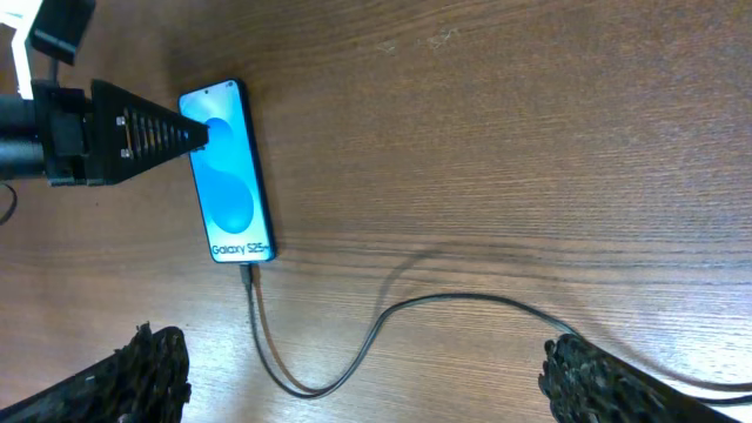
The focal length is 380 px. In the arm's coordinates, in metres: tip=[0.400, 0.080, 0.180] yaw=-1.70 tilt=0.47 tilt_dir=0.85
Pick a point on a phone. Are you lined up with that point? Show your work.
Phone: at (226, 163)
Spot straight below the gripper: (478, 217)
Offset right in the picture ≈ -0.216 m
Offset up in the picture ≈ 0.033 m
Picture right, in the arm's axes = (cos(yaw), sin(yaw)) = (cos(-1.70), sin(-1.70)) = (-0.129, -0.992)
Picture up, in the arm's axes = (-sin(yaw), cos(yaw)) = (0.992, -0.129)
Move = offset right × picture right + offset up × picture up = -0.216 × (-0.129, -0.992) + 0.033 × (0.992, -0.129) = (0.061, 0.210) m
Target = tip + move = (0.400, 0.080) + (0.061, 0.210) = (0.461, 0.290) m
Length of the move = √(0.061² + 0.210²) = 0.219 m
Lined up (within 0.02 m)? 0.219 ≥ 0.02, so no
